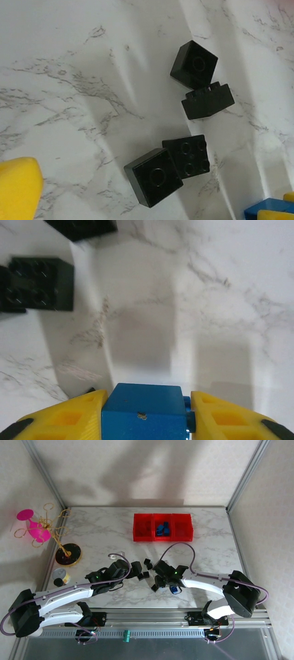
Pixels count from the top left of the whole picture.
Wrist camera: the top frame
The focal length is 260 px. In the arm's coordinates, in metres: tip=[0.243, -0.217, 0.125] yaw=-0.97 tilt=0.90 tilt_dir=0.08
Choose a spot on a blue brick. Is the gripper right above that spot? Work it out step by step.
Blue brick: pixel (253, 218)
Spot straight below the gripper: (89, 161)
Gap right in the picture ≈ 0.148 m
Gap up in the picture ≈ -0.051 m
Picture right, in the arm's axes = (cos(yaw), sin(yaw)) = (cos(-0.97), sin(-0.97)) = (0.565, -0.825)
Picture up, in the arm's axes = (-sin(yaw), cos(yaw)) = (0.825, 0.565)
Move = gap right × picture right + gap up × picture up = 0.148 × (0.565, -0.825) + (-0.051) × (0.825, 0.565) = (0.042, -0.151) m
Target = tip + move = (0.243, -0.217) + (0.042, -0.151) = (0.285, -0.368) m
Distance to move = √(0.042² + (-0.151)²) = 0.157 m
Lined up (within 0.02 m)? 0.157 ≥ 0.02, so no
